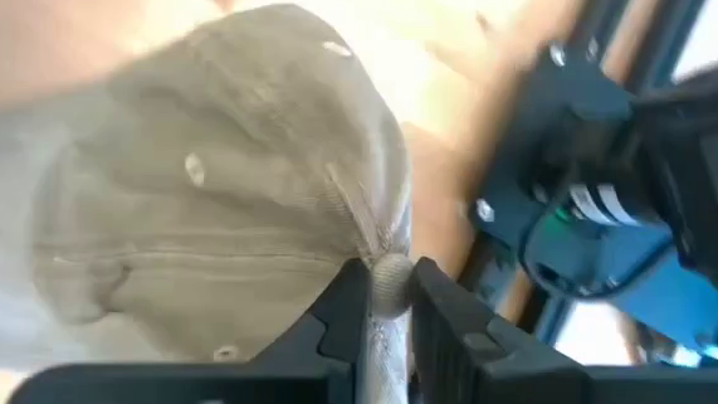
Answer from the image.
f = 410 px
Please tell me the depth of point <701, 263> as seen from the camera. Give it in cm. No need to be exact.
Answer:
Point <701, 263> is at a depth of 17 cm.
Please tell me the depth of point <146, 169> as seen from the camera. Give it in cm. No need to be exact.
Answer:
Point <146, 169> is at a depth of 18 cm.
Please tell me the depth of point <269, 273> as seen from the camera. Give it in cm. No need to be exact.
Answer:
Point <269, 273> is at a depth of 16 cm.
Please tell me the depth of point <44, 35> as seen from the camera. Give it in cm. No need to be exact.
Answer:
Point <44, 35> is at a depth of 20 cm.
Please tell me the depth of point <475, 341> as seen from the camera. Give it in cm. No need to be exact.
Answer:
Point <475, 341> is at a depth of 6 cm.
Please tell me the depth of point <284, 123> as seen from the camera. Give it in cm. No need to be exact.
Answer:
Point <284, 123> is at a depth of 14 cm.
